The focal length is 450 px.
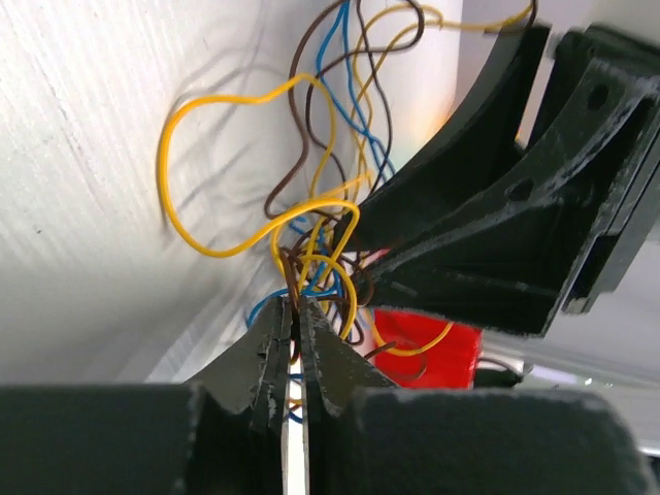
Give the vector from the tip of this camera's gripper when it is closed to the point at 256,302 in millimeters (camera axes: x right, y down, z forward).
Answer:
(-19, 3, 32)

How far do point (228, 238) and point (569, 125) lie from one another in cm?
11.5

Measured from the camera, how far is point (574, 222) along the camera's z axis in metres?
0.164

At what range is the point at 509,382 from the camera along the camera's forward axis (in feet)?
1.851

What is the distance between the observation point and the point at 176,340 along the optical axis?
13.4cm

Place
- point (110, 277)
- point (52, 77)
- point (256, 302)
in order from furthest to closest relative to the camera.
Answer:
point (256, 302), point (110, 277), point (52, 77)

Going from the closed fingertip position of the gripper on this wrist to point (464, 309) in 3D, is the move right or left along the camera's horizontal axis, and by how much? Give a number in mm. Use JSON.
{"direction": "right", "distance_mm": 68}

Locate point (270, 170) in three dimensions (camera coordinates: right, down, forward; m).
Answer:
(-0.023, -0.030, 0.174)

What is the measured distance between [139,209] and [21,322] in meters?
0.038

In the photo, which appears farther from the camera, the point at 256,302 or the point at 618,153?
the point at 256,302

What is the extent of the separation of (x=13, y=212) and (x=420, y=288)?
0.148 metres

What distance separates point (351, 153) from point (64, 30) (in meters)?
0.183

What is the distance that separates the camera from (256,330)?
10.7 centimetres

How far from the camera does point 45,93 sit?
0.083m

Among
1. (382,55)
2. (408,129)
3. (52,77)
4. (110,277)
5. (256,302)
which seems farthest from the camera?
(408,129)

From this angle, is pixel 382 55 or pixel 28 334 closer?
pixel 28 334

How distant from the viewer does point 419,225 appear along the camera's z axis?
207 millimetres

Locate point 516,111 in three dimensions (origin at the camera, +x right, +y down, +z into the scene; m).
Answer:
(0.075, -0.055, 0.187)

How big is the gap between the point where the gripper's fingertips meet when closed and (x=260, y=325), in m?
0.038

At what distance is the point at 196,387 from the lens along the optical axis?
3.3 cm

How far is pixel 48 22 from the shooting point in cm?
8.1

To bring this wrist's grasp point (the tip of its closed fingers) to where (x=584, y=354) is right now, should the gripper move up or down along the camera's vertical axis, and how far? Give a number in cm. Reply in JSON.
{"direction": "down", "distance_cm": 18.6}

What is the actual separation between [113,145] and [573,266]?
0.159 m

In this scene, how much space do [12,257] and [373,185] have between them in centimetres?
23.8

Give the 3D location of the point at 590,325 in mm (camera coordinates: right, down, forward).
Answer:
(470, 141, 835)

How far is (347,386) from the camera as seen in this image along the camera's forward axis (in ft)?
0.250

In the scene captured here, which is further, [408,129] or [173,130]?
[408,129]
